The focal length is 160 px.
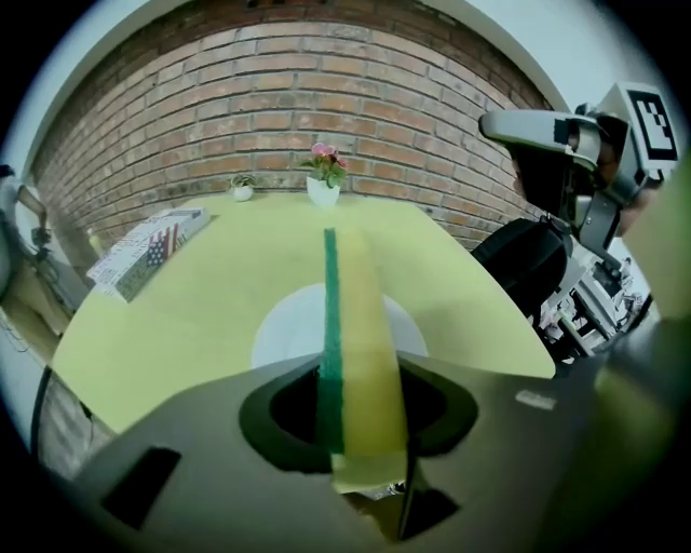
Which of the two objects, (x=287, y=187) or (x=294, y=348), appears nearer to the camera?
(x=294, y=348)

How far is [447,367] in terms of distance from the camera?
3.03 inches

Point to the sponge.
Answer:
(360, 335)

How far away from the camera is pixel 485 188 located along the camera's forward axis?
1.745 feet

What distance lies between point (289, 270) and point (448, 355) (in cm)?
22.1

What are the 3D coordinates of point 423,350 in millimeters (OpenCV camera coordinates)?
(71, 72, 140)

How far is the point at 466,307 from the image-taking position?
0.20 meters

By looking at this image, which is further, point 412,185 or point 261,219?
point 412,185

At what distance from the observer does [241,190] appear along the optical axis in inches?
14.40

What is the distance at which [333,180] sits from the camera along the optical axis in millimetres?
335

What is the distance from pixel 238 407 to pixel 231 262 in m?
0.23

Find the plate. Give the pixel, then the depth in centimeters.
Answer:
(281, 331), 13.7 centimeters

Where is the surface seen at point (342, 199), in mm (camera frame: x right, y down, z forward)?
(-20, -234, 476)

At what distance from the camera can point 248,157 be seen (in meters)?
0.38

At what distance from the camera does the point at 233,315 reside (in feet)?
0.51

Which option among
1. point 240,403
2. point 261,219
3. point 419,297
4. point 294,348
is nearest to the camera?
point 240,403

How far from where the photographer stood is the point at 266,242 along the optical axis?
0.857 ft

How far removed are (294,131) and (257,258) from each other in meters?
0.41

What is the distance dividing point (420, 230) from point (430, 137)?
0.35 meters
